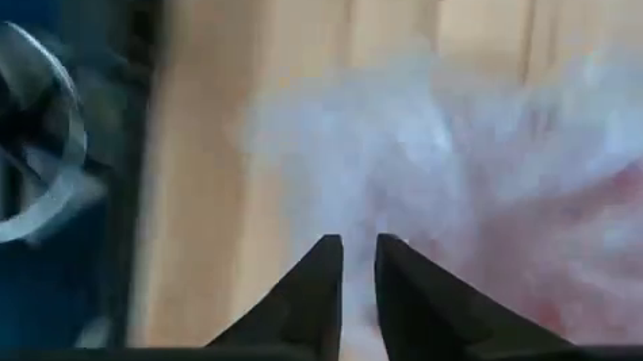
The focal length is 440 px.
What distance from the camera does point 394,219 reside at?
223mm

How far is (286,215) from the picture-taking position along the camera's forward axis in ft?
0.74

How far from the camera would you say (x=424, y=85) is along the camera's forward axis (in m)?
0.22

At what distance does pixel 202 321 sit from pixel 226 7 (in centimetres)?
16.2

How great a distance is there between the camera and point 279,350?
0.04 m

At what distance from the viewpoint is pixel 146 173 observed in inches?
8.94

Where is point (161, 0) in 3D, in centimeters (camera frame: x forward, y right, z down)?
(21.9, -8.0, -9.0)

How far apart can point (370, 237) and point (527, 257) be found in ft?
0.26

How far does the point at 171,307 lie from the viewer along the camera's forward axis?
231 mm

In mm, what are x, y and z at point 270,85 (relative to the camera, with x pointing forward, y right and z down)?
(221, -26, -47)

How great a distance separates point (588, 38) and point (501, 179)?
0.08 m

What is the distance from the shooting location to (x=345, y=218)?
0.734 ft

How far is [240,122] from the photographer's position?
8.76 inches

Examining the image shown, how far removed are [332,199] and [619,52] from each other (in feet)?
0.52
